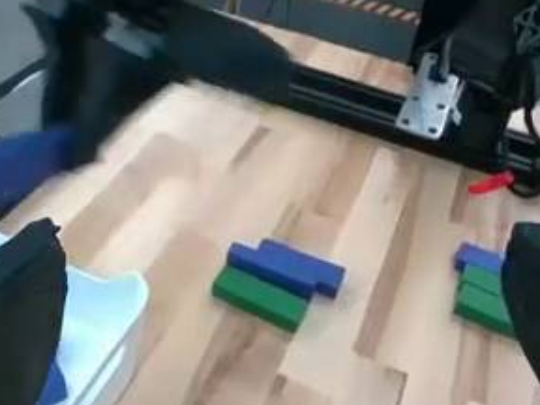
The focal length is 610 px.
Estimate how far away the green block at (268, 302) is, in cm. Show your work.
Real size ≈ 7.5 cm
Edges: (216, 278), (303, 318)
Size in pixels = √((303 − 216)² + (318 − 278)²) = 96 px
Depth = focal length × real size / size in pixels = 610 × 7.5 / 96 = 47.7 cm
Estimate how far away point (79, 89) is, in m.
0.308
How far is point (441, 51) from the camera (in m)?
0.779
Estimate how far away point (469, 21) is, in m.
0.567
